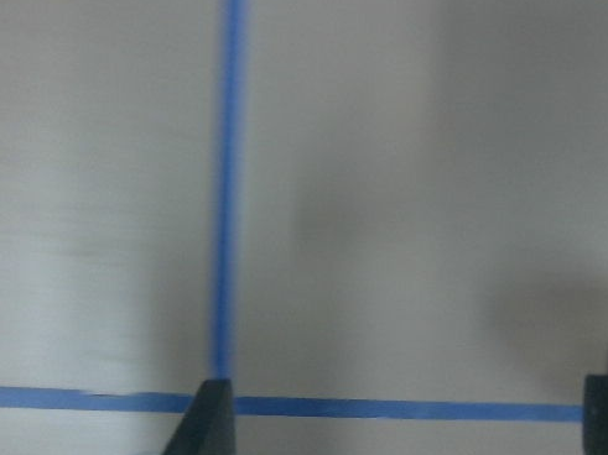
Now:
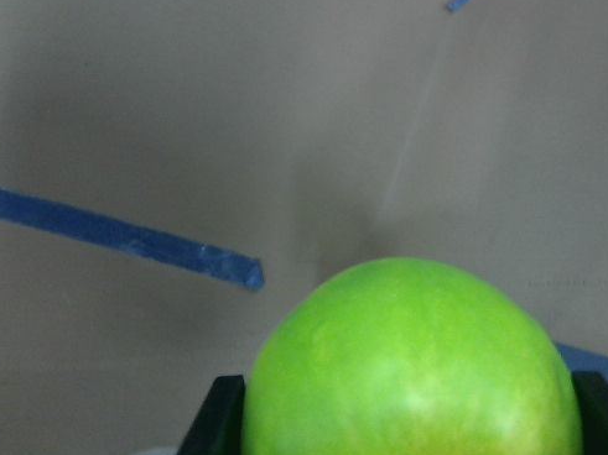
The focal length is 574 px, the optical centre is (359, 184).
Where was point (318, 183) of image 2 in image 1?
[546, 345]
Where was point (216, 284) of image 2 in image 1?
[496, 423]
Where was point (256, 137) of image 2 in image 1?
[506, 327]
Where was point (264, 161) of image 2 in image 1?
[512, 340]
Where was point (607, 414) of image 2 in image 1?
on the gripper
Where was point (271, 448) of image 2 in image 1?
out of view
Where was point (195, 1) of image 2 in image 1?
[460, 259]
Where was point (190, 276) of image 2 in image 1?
[480, 421]
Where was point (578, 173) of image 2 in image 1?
out of view
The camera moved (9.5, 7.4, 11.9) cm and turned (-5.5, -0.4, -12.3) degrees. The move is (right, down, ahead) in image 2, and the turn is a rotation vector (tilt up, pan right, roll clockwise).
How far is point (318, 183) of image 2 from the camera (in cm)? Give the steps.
Same point in image 1: (546, 345)
Lens distortion: small
Corrected for the turn = (546, 345) rotated by (5.5, 0.4, 12.3) degrees = (514, 323)
Shift in x = 514 − 318 = 196 px
Pixels from centre = 514 − 359 = 155 px
Depth = (focal length × move right − pixels from centre × move ahead) ÷ shift = (574 × 9.5 − 155 × 11.9) ÷ 196 = (5453 − 1844.5) ÷ 196 = 3608.5 ÷ 196 = 18.4 cm
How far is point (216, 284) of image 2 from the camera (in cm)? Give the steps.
Same point in image 1: (496, 423)
Lens distortion: small
Corrected for the turn = (496, 423) rotated by (5.5, 0.4, 12.3) degrees = (449, 384)
Shift in x = 449 − 216 = 233 px
Pixels from centre = 449 − 359 = 90 px
Depth = (focal length × move right − pixels from centre × move ahead) ÷ shift = (574 × 9.5 − 90 × 11.9) ÷ 233 = (5453 − 1071) ÷ 233 = 4382 ÷ 233 = 18.8 cm
